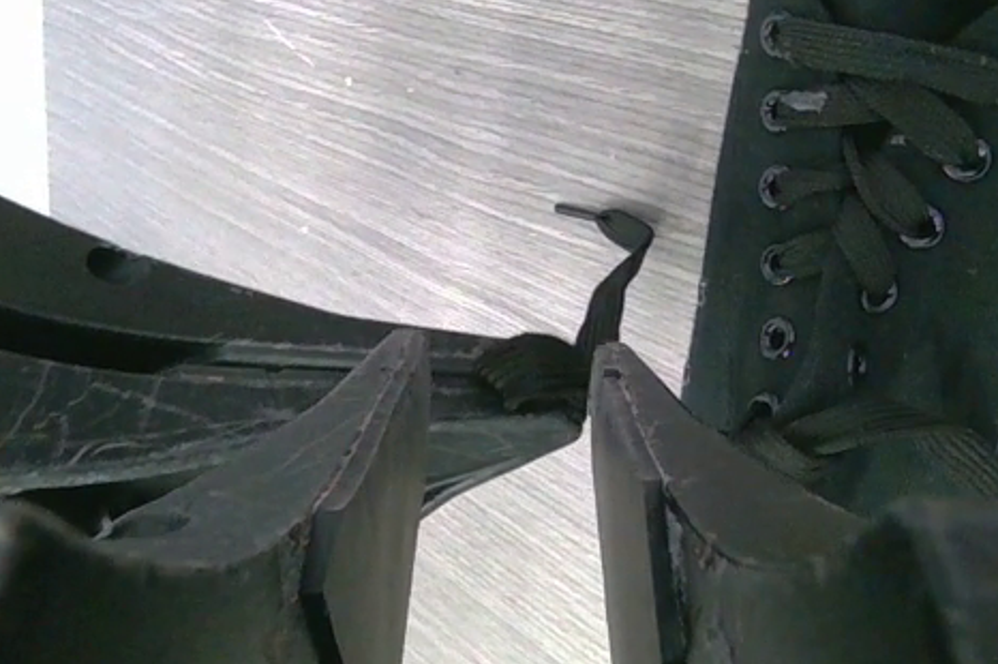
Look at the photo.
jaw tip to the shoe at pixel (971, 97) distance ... 10.1 centimetres.
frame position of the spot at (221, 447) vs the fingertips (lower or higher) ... Lower.
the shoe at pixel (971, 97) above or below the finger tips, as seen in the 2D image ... Above.
